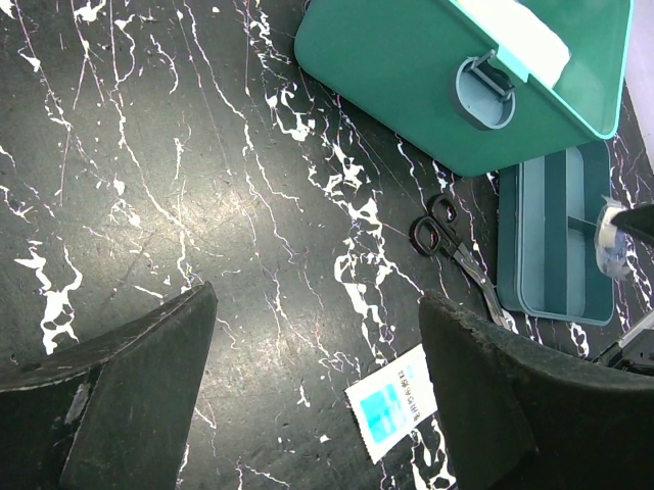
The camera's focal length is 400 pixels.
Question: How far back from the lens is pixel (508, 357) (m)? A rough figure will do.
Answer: 0.08

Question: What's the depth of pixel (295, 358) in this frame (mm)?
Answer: 281

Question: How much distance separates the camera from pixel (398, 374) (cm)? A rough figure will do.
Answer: 31

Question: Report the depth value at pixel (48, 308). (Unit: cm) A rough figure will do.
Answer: 22

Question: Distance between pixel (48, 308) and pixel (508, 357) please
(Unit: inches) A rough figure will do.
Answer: 9

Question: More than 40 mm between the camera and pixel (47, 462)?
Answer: yes

